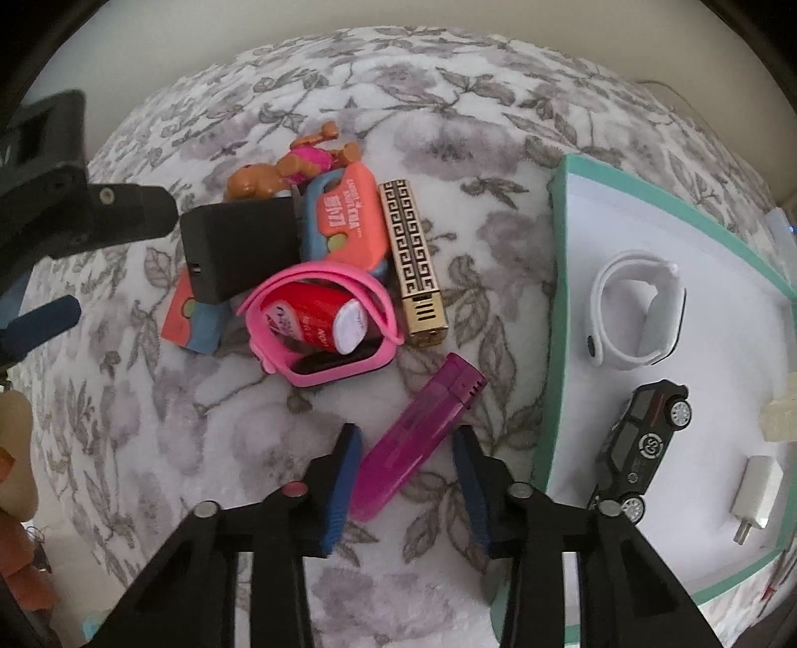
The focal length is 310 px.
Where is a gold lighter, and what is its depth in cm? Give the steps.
Location: (414, 264)
Edges: (395, 266), (430, 259)
Size in pixels = √((430 - 395)² + (266 - 259)²) = 36 px
Real size ≈ 1.5 cm
Depth = focal length × real size / size in pixels = 310 × 1.5 / 36 = 12.9 cm
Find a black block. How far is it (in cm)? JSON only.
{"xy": [239, 252], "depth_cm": 11.2}
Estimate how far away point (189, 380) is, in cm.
14.4
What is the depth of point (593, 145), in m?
0.158
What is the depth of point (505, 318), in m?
0.138
